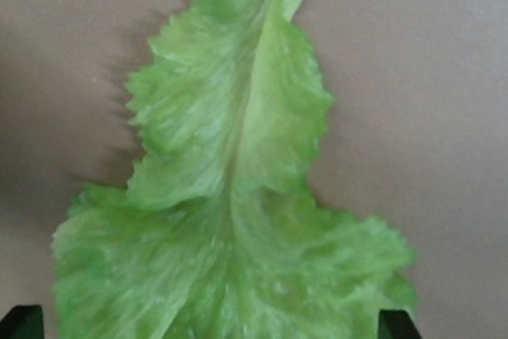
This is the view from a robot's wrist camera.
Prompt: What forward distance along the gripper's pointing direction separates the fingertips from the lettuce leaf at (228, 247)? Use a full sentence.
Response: The approach depth from the fingertips to the lettuce leaf at (228, 247) is about 20 mm.

